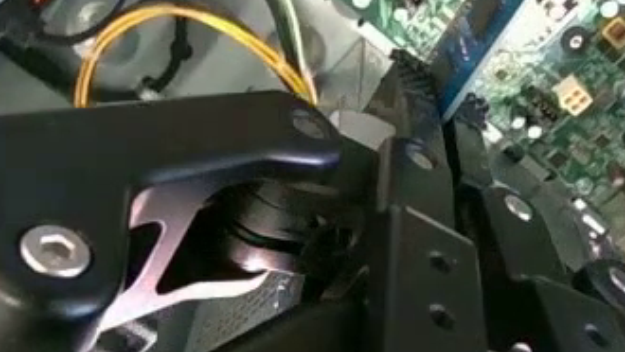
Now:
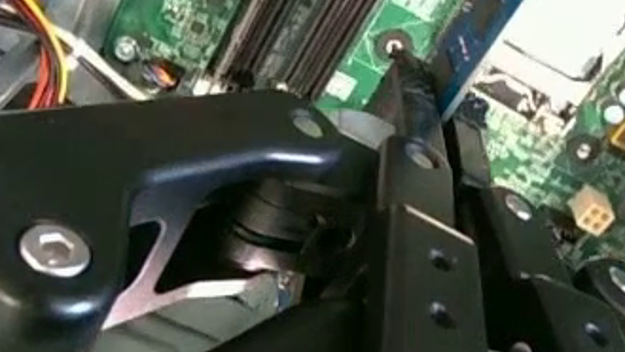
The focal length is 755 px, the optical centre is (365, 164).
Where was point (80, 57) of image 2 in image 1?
out of view
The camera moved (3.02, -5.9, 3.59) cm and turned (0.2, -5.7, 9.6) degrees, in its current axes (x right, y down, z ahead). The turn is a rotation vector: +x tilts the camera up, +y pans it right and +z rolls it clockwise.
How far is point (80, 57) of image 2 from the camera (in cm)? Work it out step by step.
In image 1: out of view, so can't triangulate
Estimated depth ≈ 22.6 cm
